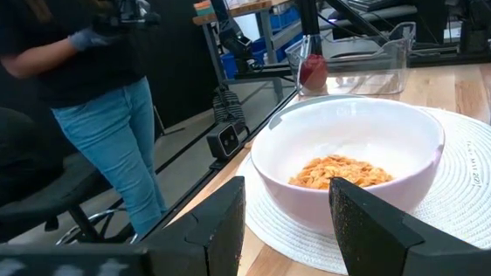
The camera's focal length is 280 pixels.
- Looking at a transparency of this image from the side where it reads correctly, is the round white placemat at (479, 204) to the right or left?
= right
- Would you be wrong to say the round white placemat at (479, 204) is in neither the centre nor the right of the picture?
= yes
